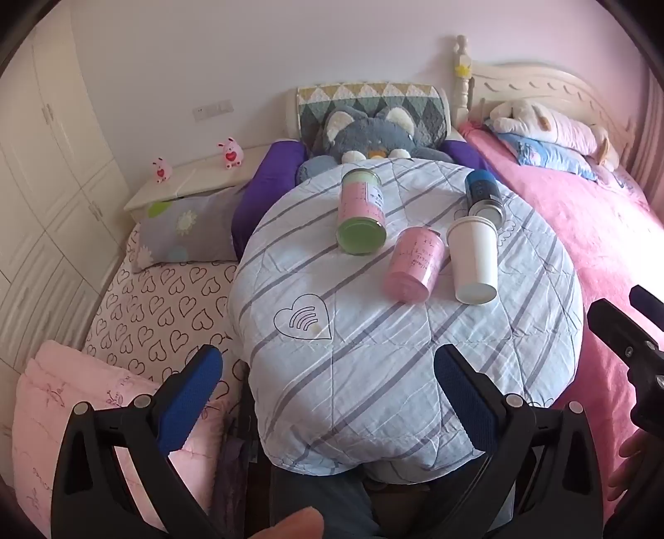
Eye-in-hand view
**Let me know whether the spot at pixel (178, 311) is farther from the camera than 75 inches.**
No.

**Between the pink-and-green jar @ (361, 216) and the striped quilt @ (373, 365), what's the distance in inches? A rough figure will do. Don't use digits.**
Seven inches.

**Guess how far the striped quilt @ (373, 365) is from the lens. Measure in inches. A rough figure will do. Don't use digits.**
Ten inches.

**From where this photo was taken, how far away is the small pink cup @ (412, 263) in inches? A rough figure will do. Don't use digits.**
Ten inches.

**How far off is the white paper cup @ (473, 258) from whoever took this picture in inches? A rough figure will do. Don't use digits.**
Ten inches.

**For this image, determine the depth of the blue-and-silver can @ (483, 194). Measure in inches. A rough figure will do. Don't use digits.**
Thirteen inches.

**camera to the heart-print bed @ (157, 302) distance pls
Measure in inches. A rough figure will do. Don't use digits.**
Thirty-five inches.

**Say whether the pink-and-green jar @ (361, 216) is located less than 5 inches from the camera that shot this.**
No.

